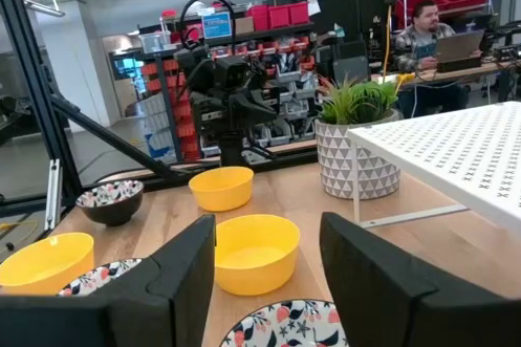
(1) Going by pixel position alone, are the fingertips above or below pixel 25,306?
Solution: above
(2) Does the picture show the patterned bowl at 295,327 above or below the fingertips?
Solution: below
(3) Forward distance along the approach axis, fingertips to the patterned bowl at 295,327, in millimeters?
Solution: 110 millimeters
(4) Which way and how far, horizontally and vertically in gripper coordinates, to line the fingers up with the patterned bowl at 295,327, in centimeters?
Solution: 3.8 centimeters to the right; 15.5 centimeters down
